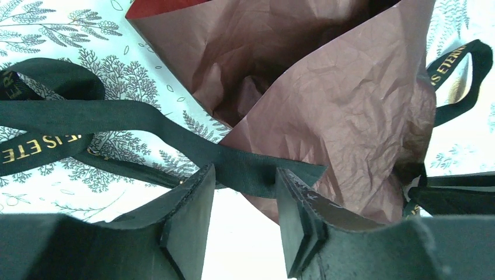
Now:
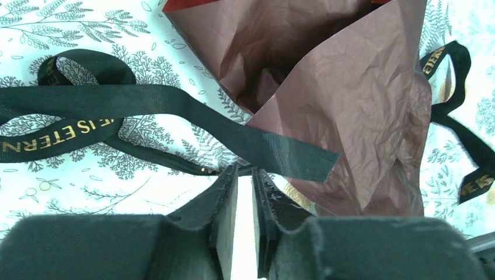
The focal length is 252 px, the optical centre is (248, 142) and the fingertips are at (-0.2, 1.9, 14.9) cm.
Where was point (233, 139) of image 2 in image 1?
[205, 158]
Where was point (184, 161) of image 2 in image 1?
[161, 174]
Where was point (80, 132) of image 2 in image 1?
[46, 146]
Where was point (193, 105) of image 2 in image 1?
[163, 122]
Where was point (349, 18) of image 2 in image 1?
[340, 24]
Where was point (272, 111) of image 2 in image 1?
[246, 131]
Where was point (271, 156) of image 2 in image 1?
[243, 175]
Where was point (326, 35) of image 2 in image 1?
[314, 45]
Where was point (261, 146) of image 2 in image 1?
[233, 165]
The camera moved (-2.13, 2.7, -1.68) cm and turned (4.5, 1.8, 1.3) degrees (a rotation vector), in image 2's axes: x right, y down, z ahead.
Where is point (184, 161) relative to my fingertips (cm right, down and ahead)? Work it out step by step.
Match in image 1: (161, 174)
Lens distortion: small
Without the rotation = (161, 174) rotated by (-4.5, -1.8, -1.3) degrees = (152, 197)
Parallax in y = 197 - 161 = 36 px
Pixels from centre = 197 - 142 = 55 px
Depth = (focal length × move down - pixels from centre × move ahead) / parallax = (252 × 2.7 - 55 × (-1.68)) / 36 = (680.4 - (-92.4)) / 36 = 772.8 / 36 = 21.5 cm
Right of the camera = (x - centre x) × depth / focal length = (184 - 248) × 21.5 / 252 = -5.5 cm
Down from the camera = (y - centre y) × depth / focal length = (161 - 142) × 21.5 / 252 = 1.6 cm
Offset = (right, down, depth) - fingertips = (-5.5, 1.6, 21.5) - (-0.2, 1.9, 14.9) = (-5.3, -0.3, 6.6) cm
Between the fingers? no
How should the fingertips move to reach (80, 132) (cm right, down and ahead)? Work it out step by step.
Match in image 1: (46, 146)
Lens distortion: small
Without the rotation = (46, 146) rotated by (-4.5, -1.8, -1.3) degrees = (32, 171)
Parallax in x = 32 - 80 = -48 px
Pixels from centre = 32 - 248 = -216 px
Depth = (focal length × move right - pixels from centre × move ahead) / parallax = (252 × (-2.13) - (-216) × (-1.68)) / (-48) = (-536.76 - 362.88) / (-48) = -899.64 / (-48) = 18.7 cm
Right of the camera ≈ -12.6 cm
Down from the camera ≈ -0.8 cm
Offset = (right, down, depth) - fingertips = (-12.6, -0.8, 18.7) - (-0.2, 1.9, 14.9) = (-12.4, -2.7, 3.8) cm
Between the fingers? no
